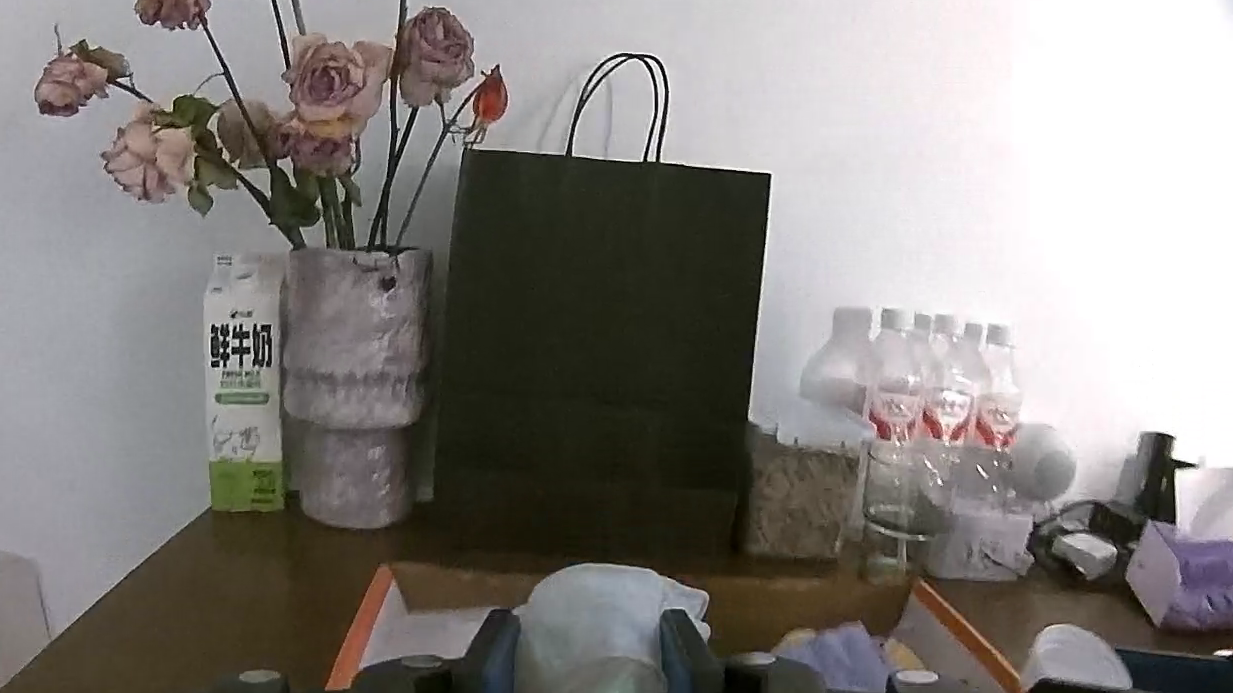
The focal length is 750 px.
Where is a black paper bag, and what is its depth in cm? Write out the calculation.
Location: (604, 287)
Edges: (445, 342), (751, 367)
Size in pixels = sqrt((751 - 445)^2 + (367 - 342)^2) = 307 px
True size: about 24.8 cm
Depth = focal length * true size / size in pixels = 750 * 24.8 / 307 = 60.6 cm
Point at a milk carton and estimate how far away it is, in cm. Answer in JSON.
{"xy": [243, 291], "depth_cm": 60.0}
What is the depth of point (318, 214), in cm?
56.2
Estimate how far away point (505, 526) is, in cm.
63.3
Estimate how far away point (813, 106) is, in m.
0.646
